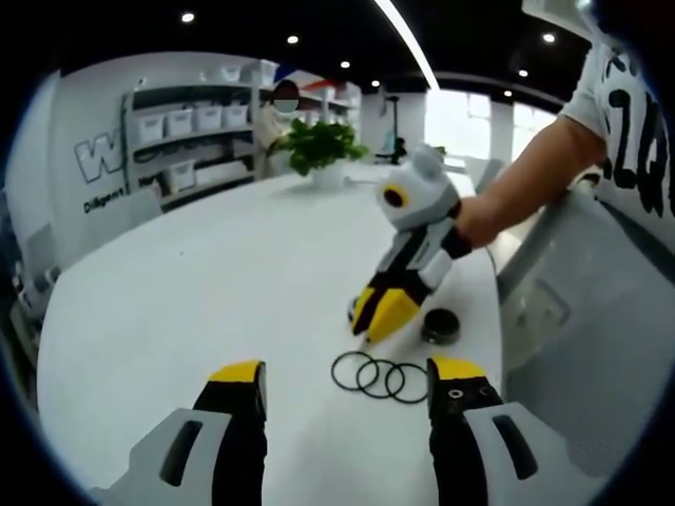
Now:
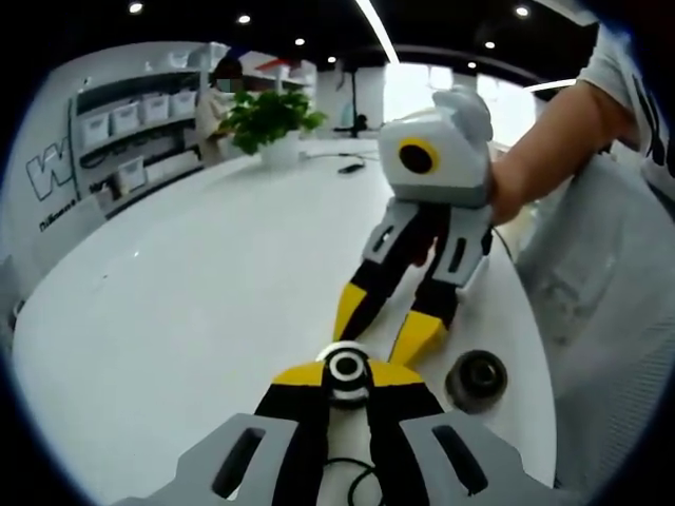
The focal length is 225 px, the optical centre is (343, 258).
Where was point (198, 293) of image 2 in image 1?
[273, 269]
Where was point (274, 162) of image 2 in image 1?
[322, 184]
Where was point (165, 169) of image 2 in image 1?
[213, 174]
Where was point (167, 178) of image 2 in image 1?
[216, 183]
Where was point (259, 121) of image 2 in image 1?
[313, 149]
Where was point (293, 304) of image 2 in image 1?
[338, 279]
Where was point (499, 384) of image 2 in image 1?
[452, 328]
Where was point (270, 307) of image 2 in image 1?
[323, 280]
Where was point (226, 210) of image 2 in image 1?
[286, 219]
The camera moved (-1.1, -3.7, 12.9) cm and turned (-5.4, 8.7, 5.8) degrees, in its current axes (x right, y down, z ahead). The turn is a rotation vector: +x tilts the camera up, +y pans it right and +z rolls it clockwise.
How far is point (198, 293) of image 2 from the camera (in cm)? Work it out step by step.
Same point in image 1: (273, 269)
Lens distortion: too large to triangulate
Depth by eye ≈ 19.9 cm
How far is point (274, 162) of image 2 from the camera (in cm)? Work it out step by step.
Same point in image 1: (322, 184)
Lens distortion: too large to triangulate
Depth by eye ≈ 68.8 cm
